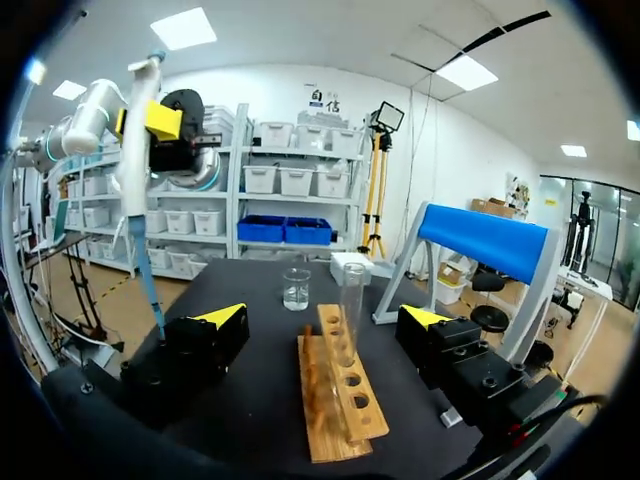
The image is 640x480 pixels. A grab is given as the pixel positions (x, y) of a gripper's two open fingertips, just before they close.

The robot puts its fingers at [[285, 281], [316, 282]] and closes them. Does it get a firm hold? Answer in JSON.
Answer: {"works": false, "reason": "misses"}

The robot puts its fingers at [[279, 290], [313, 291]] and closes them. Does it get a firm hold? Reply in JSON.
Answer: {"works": true}

